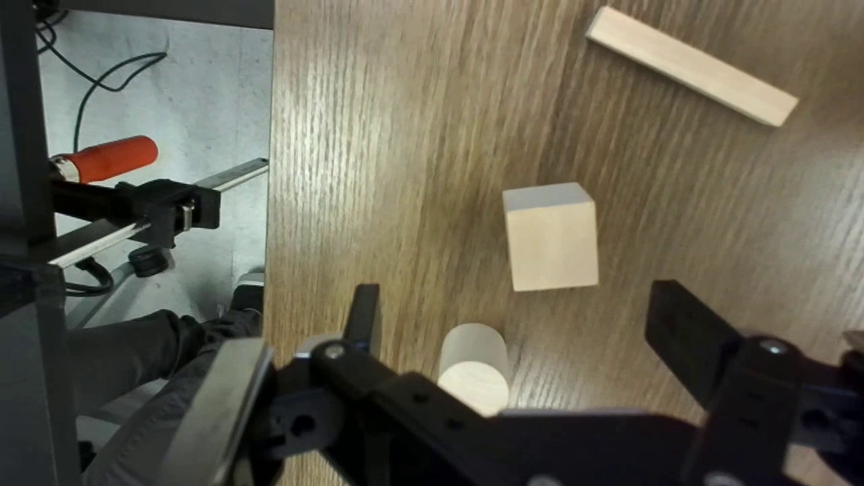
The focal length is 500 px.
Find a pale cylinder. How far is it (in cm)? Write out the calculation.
Position in the image: (472, 365)
Opposite edges: (439, 369), (507, 369)
Span in pixels = 507 - 439 = 68 px
Actual span ≈ 2.7 cm
Depth = focal length · actual span / span in pixels = 500 · 2.7 / 68 = 19.9 cm
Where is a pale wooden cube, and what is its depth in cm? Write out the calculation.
Position in the image: (550, 211)
Opposite edges: (508, 241), (596, 232)
Span in pixels = √((596 - 508)² + (241 - 232)²) = 88 px
Actual span ≈ 2.9 cm
Depth = focal length · actual span / span in pixels = 500 · 2.9 / 88 = 16.5 cm
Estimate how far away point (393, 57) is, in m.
0.184
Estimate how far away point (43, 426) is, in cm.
24.1
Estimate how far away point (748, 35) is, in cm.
16.8
